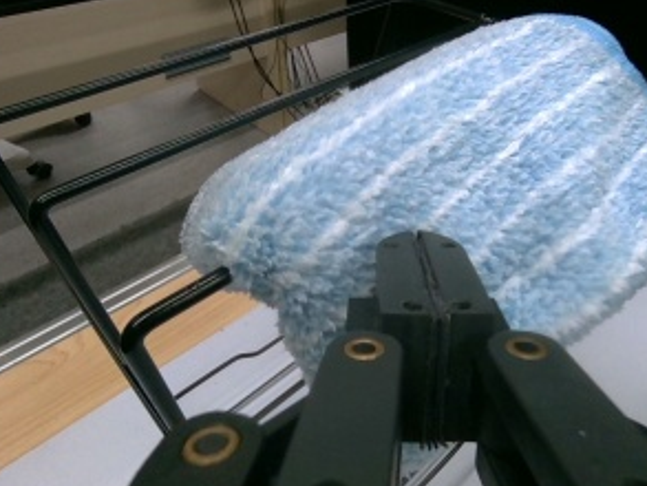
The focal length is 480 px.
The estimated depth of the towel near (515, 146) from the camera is 11.9cm.
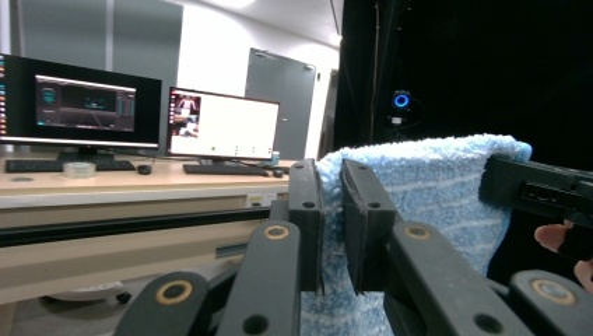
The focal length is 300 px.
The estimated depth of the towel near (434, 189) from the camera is 15.2cm.
